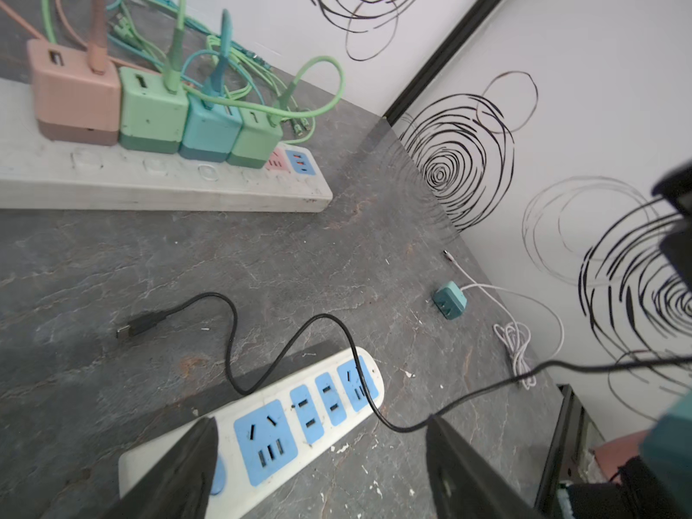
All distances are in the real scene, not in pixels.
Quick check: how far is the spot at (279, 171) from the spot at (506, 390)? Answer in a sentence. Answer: A string stretched from the spot at (279, 171) to the spot at (506, 390) would measure 44.1 cm.
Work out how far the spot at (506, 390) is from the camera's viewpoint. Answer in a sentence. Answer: The estimated depth of the spot at (506, 390) from the camera is 45.6 cm.
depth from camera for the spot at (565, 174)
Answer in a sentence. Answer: The spot at (565, 174) has a depth from the camera of 61.9 cm.
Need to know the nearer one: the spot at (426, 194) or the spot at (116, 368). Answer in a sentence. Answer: In the depth comparison of the spot at (426, 194) and the spot at (116, 368), the closer one is the spot at (116, 368).
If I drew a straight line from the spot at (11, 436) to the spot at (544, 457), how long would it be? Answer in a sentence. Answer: The 3D distance between the spot at (11, 436) and the spot at (544, 457) comes to 56.4 cm.
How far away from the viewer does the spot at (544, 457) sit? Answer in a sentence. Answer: The spot at (544, 457) lies at roughly 43.0 cm from the camera.
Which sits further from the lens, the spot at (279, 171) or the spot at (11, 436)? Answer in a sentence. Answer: Between the spot at (11, 436) and the spot at (279, 171), the more distant from the lens is the spot at (279, 171).
